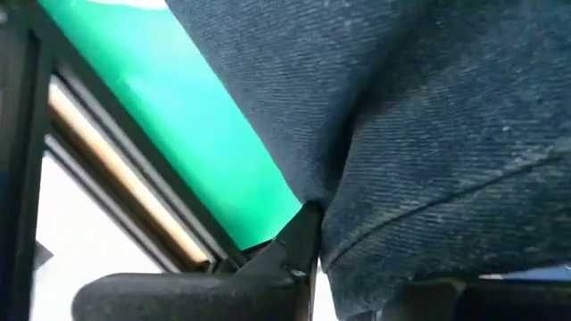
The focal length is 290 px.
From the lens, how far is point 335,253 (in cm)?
7.5

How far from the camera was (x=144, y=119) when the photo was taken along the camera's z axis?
21.3 cm

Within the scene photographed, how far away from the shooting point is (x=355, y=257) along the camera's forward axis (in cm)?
6.7

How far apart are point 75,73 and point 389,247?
22.3cm

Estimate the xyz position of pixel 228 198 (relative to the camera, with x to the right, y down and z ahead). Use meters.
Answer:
(-0.048, 0.028, 0.233)

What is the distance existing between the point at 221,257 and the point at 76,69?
0.17 meters

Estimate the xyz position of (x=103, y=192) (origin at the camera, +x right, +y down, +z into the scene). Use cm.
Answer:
(-14.9, 2.3, 23.1)

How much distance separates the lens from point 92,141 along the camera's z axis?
21.6 centimetres

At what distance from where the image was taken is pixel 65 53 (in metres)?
0.19

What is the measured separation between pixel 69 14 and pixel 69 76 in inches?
1.53

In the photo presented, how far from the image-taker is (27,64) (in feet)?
0.55

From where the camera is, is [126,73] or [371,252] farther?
[126,73]

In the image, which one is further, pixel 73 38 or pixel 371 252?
pixel 73 38

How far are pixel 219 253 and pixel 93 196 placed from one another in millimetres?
114

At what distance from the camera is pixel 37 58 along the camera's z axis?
6.86 inches

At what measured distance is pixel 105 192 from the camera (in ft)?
0.76

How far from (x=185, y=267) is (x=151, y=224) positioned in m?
0.05

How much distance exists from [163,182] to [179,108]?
58 millimetres

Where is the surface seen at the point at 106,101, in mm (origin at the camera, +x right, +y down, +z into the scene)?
(-128, -44, 202)

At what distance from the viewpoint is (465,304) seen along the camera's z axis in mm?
35

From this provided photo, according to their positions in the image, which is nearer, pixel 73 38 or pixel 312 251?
pixel 312 251
